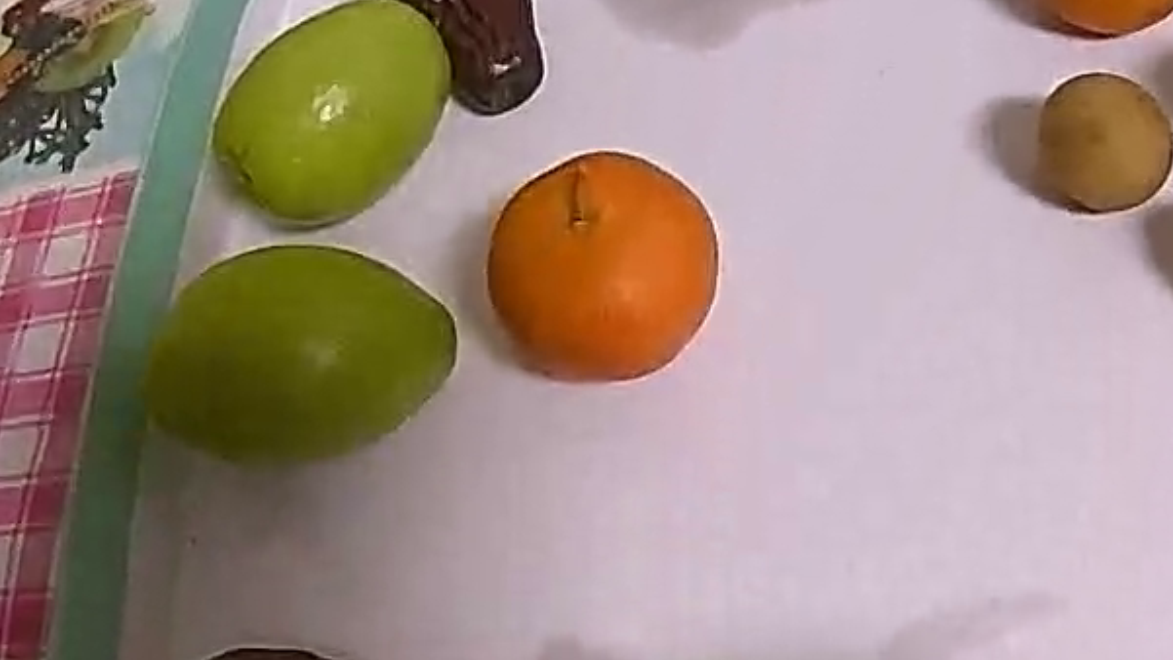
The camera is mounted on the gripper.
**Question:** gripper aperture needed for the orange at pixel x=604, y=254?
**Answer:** 1.5 inches

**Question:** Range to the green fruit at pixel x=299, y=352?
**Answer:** 7.4 inches

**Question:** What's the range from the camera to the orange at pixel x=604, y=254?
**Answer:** 7.4 inches

